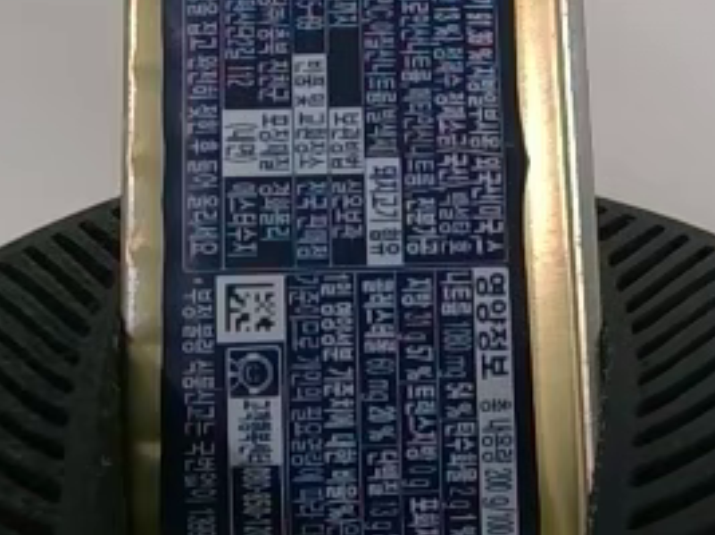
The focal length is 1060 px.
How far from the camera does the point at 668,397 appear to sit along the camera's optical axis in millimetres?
90

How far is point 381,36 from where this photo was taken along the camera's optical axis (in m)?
0.104

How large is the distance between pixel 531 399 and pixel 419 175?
0.079 feet

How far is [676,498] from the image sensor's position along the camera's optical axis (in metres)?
0.079

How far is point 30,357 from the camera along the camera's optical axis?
0.098 m

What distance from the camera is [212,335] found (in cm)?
10.1

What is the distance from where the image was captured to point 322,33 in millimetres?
104

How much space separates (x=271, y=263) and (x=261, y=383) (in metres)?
0.011

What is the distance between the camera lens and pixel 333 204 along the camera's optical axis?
102 millimetres

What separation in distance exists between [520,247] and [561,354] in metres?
0.011

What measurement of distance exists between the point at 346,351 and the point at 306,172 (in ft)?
0.058

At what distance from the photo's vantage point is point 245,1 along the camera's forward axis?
104 millimetres

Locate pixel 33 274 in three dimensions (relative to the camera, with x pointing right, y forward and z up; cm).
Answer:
(-3.2, 10.8, -0.1)

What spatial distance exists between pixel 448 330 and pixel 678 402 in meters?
0.023

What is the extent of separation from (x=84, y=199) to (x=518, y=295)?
0.216m

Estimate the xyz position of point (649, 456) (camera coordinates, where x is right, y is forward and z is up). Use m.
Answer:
(0.023, 0.083, -0.015)

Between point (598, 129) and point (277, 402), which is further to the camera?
point (598, 129)

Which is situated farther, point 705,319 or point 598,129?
point 598,129

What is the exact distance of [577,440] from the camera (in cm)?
9.9

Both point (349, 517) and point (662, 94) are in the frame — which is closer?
point (349, 517)

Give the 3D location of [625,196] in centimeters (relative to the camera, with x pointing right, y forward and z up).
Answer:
(8.3, 31.9, 2.2)
